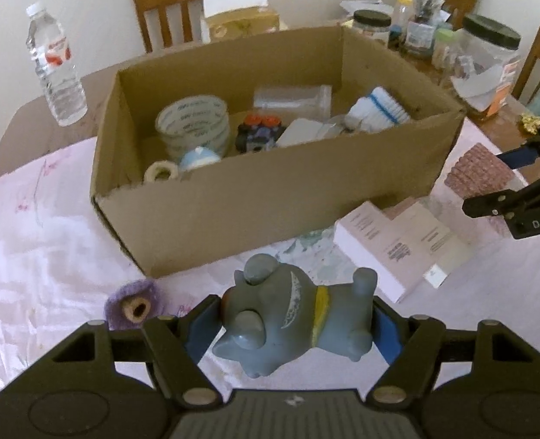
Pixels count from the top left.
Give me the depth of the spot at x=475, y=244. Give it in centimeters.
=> ~26.1 cm.
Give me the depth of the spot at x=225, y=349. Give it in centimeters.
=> ~12.6 cm.
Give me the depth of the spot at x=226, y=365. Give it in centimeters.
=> ~21.6 cm.
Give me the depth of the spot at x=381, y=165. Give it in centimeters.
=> ~23.6 cm.
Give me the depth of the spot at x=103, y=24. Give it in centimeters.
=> ~98.2 cm.
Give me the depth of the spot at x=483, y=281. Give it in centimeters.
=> ~23.8 cm.
